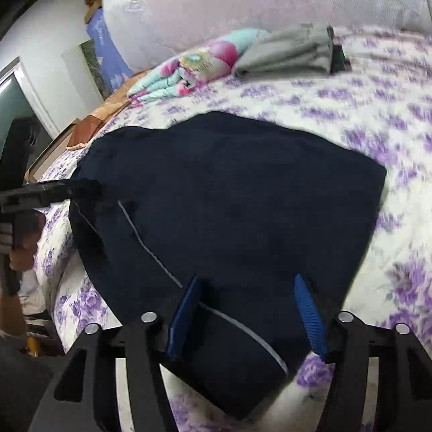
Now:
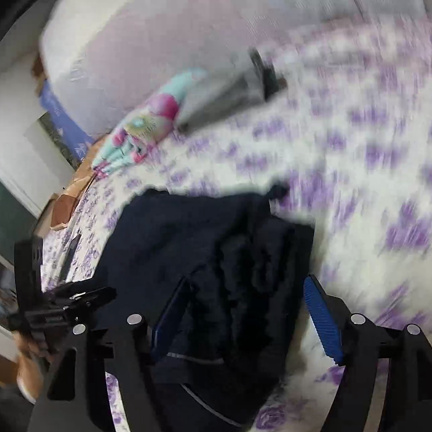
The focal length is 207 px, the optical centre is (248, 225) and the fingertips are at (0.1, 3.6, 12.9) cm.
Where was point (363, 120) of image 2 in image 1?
[423, 117]
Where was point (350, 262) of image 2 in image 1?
[411, 217]
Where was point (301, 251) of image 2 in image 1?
[375, 185]
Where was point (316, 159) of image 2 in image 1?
[381, 129]
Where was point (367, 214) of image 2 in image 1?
[425, 184]
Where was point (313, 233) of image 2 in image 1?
[385, 174]
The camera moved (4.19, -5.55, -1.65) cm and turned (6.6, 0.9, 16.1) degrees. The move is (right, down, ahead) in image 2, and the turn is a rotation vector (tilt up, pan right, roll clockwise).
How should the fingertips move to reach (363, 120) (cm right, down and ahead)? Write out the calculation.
Same point in image 1: (423, 117)
Lens distortion: too large to triangulate
Depth by eye: about 23.2 cm
Right of the camera: about 16.4 cm
Down from the camera: about -14.8 cm
From the fingertips = (right, down, depth) - fingertips = (16.4, -14.8, 23.2) - (0.1, 3.6, 12.9) = (16.3, -18.4, 10.3) cm
Would the fingertips close on that exact spot? no
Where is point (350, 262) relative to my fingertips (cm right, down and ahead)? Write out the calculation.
Same point in image 1: (411, 217)
Lens distortion: too large to triangulate
Depth by eye: about 14.2 cm
Right of the camera: about 7.8 cm
Down from the camera: about 2.8 cm
From the fingertips = (right, down, depth) - fingertips = (7.8, 2.8, 14.2) - (0.1, 3.6, 12.9) = (7.7, -0.8, 1.3) cm
Would the fingertips close on that exact spot? no
